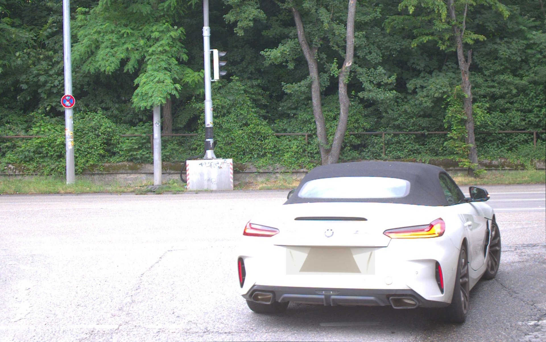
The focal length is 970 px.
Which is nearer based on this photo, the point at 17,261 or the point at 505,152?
the point at 17,261

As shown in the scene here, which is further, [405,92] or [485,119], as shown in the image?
[405,92]

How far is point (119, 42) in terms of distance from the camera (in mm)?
31193

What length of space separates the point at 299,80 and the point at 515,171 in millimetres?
8327

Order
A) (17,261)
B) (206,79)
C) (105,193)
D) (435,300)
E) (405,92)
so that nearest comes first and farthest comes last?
(435,300) → (17,261) → (105,193) → (206,79) → (405,92)

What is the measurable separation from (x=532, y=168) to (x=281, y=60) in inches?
348

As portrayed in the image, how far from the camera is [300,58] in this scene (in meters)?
31.4

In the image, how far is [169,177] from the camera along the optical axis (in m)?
30.4

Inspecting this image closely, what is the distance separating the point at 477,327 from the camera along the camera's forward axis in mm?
8189

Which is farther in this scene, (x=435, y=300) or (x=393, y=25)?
(x=393, y=25)

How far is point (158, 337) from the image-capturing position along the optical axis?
7.76 meters

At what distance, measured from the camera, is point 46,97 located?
116ft

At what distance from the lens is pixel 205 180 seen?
2976 cm

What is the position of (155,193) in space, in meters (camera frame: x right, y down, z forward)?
(-3.51, 0.76, 29.47)

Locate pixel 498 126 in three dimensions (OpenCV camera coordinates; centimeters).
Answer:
(743, -133, 3182)

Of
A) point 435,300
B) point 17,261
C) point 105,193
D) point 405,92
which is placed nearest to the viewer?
point 435,300

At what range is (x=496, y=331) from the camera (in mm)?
7977

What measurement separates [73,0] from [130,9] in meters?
4.53

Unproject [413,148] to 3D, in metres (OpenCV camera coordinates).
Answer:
(4.66, -0.62, 32.01)

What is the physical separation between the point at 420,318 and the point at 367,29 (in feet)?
89.4

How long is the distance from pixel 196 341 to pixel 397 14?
94.7 feet

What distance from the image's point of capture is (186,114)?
34230 millimetres

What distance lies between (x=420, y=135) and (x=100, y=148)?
1044cm
